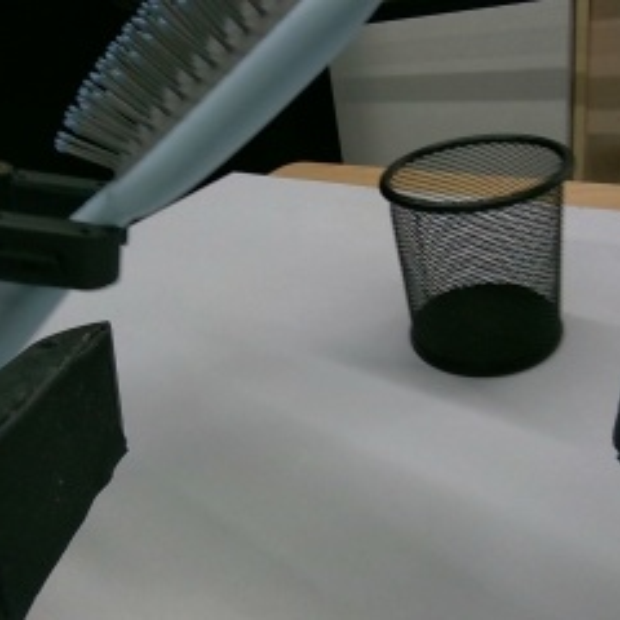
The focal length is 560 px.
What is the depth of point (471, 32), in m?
1.383
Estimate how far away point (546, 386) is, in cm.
27.2
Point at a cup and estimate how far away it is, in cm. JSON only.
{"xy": [497, 280], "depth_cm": 25.8}
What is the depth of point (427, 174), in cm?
30.5
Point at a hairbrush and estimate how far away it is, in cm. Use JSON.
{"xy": [140, 109], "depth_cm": 18.0}
